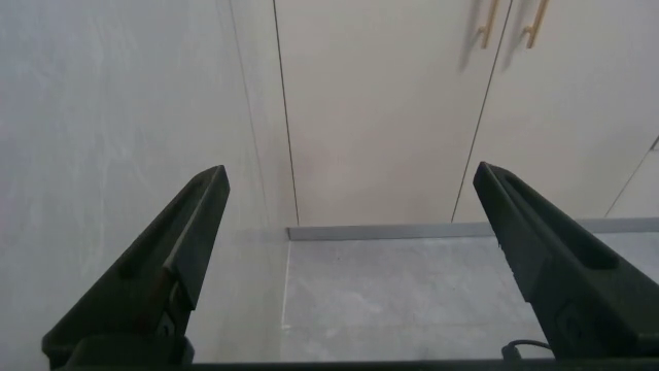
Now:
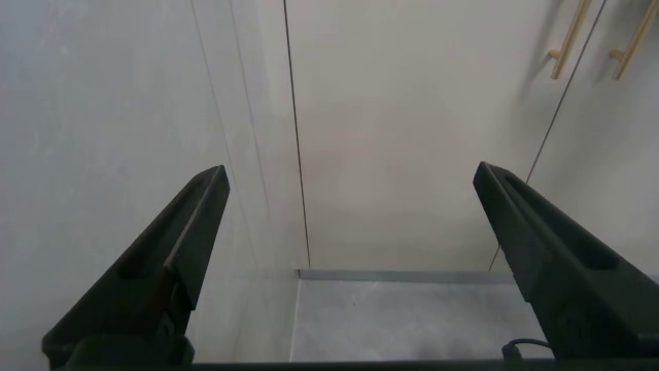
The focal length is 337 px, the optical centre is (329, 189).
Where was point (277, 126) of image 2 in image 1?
[268, 93]
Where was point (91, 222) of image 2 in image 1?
[174, 97]
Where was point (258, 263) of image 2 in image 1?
[258, 196]
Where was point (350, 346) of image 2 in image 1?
[336, 291]
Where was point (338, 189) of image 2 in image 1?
[320, 148]
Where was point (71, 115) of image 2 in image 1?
[167, 35]
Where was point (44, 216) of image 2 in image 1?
[159, 82]
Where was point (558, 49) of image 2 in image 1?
[484, 25]
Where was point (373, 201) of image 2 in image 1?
[349, 159]
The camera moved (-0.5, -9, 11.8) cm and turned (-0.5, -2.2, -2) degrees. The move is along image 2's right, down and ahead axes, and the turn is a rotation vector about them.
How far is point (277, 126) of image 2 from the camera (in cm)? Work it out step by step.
Match in image 1: (268, 93)
Lens distortion: small
Without the rotation = (268, 93) rotated by (0.5, 2.2, 2) degrees = (285, 89)
Shift in y = 89 - 126 = -37 px
Pixels from centre = 89 - 189 = -100 px
Depth = (focal length * move down - pixels from centre * move ahead) / shift = (337 * (-9) - (-100) * 11.8) / (-37) = (-3033 - (-1180)) / (-37) = -1853 / (-37) = 50.1 cm
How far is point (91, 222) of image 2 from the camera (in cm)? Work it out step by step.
Match in image 1: (174, 97)
Lens distortion: small
Without the rotation = (174, 97) rotated by (0.5, 2.2, 2) degrees = (192, 90)
Shift in y = 90 - 222 = -132 px
Pixels from centre = 90 - 189 = -99 px
Depth = (focal length * move down - pixels from centre * move ahead) / shift = (337 * (-9) - (-99) * 11.8) / (-132) = (-3033 - (-1168.2)) / (-132) = -1864.8 / (-132) = 14.1 cm
